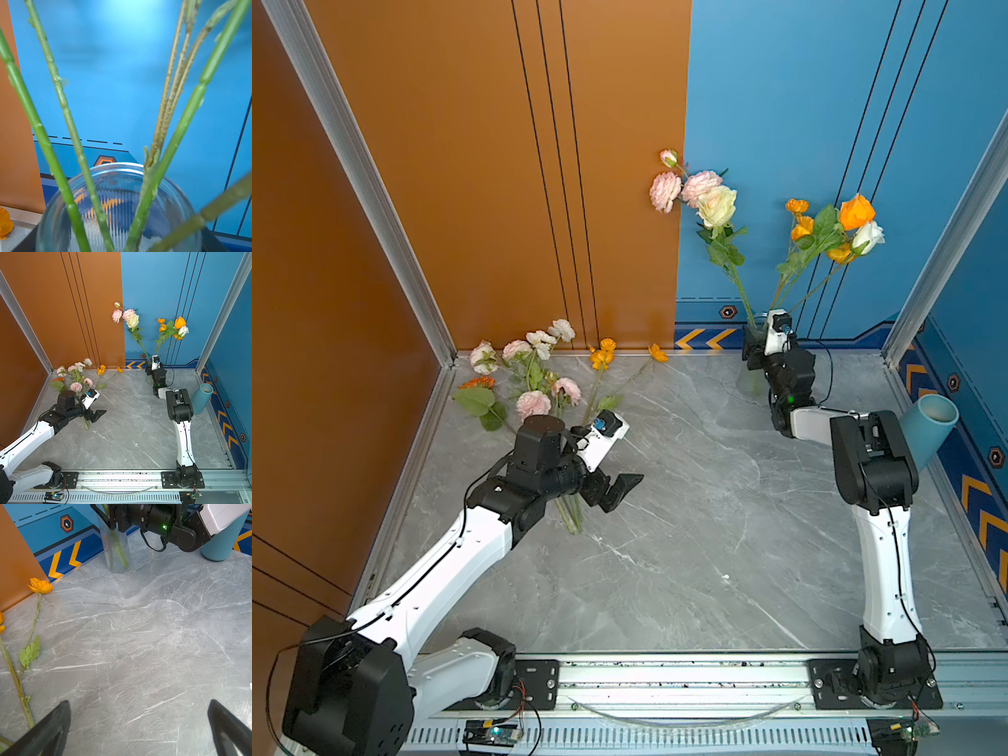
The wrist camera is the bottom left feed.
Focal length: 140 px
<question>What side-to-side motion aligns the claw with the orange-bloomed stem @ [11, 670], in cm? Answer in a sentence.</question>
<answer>In the left-right direction, the orange-bloomed stem @ [11, 670] is displaced from the claw by 27.0 cm left.</answer>
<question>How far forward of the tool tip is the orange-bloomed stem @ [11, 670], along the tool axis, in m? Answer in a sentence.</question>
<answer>Depth-wise, along the approach, the orange-bloomed stem @ [11, 670] lies in front of the fingers by 0.172 m.</answer>
